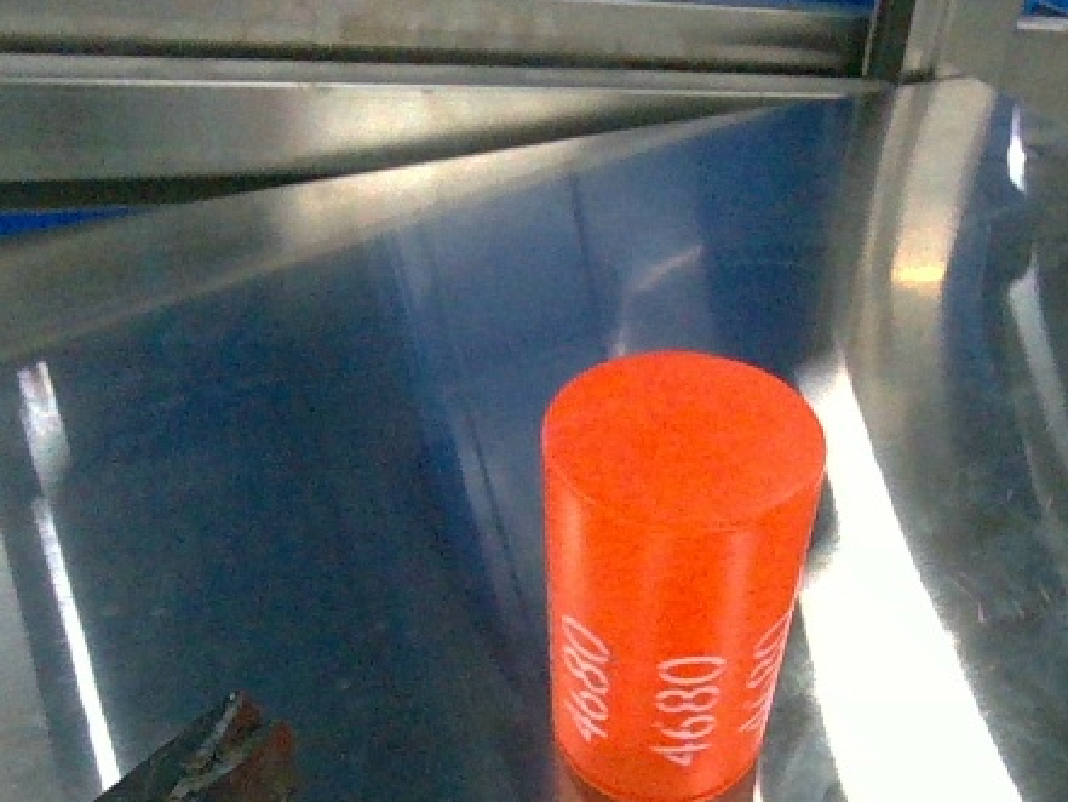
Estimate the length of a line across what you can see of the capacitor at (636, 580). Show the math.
Physical span ≈ 4.4 cm
Edge pixels: (548, 580), (800, 580)
Span in pixels = 800 - 548 = 252 px
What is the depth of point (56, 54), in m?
0.399
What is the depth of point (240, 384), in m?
0.327
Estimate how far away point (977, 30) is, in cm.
53.3
